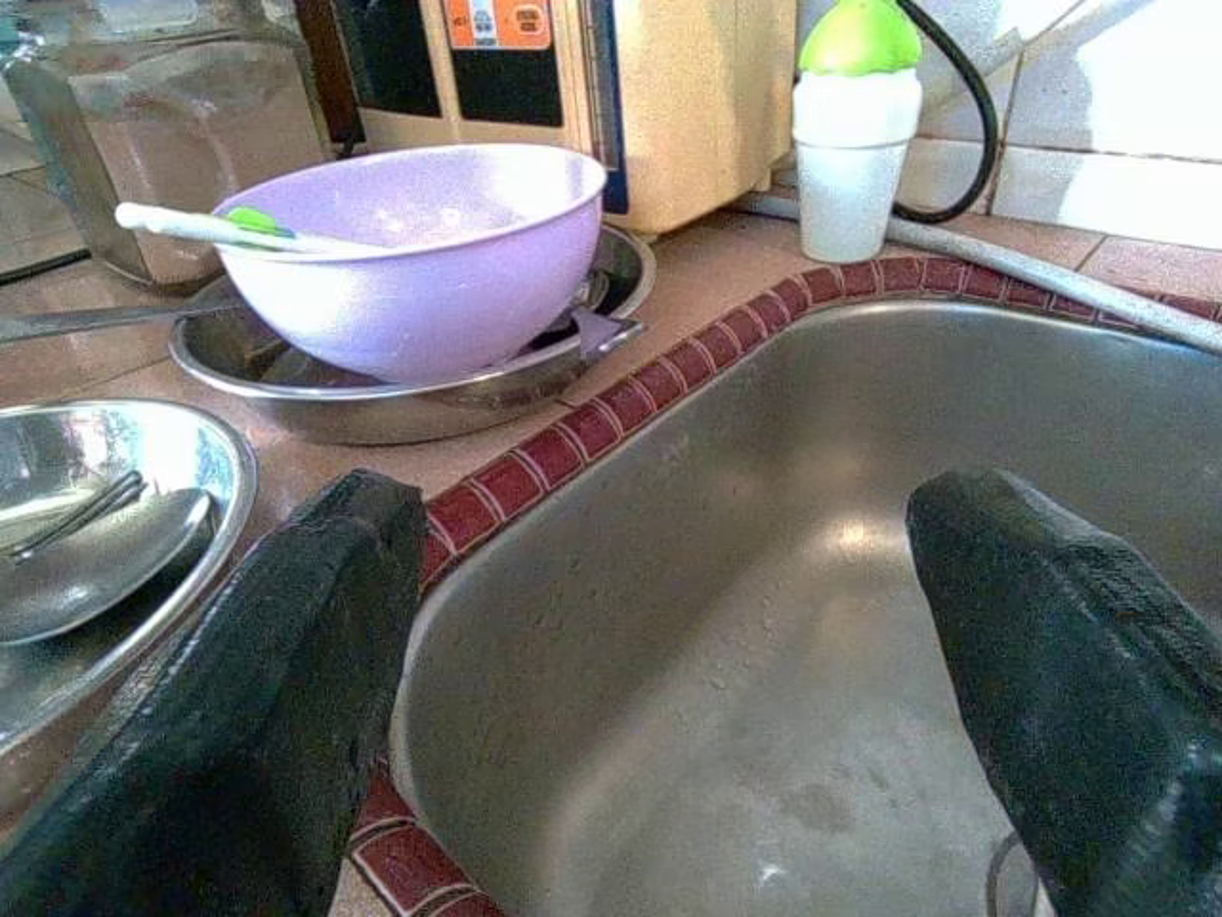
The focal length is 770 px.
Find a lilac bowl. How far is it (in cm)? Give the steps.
Location: (384, 316)
Edges: (234, 279), (592, 253)
Apparent span = √((592 - 234)² + (279 - 253)²) = 359 px
True span ≈ 11.4 cm
Depth = focal length · true span / apparent span = 770 · 11.4 / 359 = 24.5 cm
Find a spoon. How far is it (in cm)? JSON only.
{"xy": [90, 568], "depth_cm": 20.1}
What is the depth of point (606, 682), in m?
0.28
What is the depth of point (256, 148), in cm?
35.8
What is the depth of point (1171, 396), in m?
0.28
